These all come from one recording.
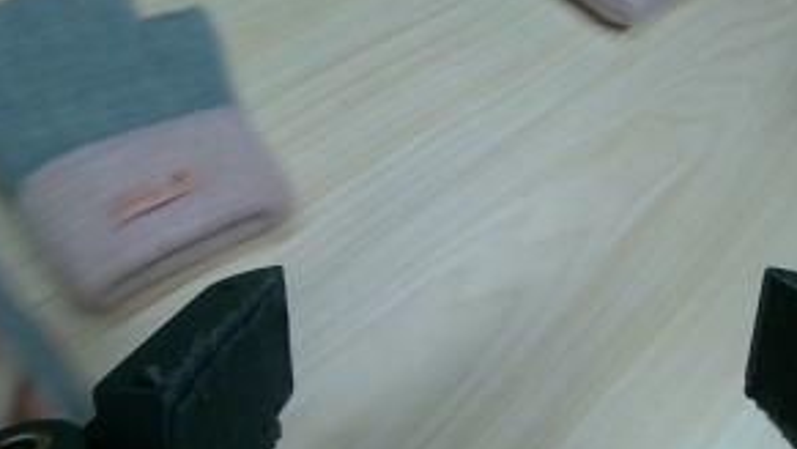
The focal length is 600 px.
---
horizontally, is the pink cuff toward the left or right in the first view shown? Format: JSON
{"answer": "left"}
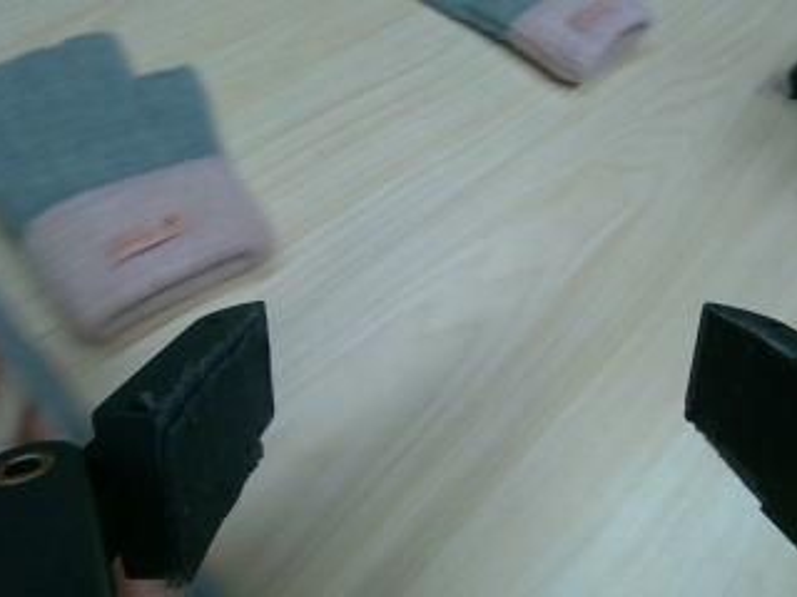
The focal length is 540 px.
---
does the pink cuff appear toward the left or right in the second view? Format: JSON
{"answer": "left"}
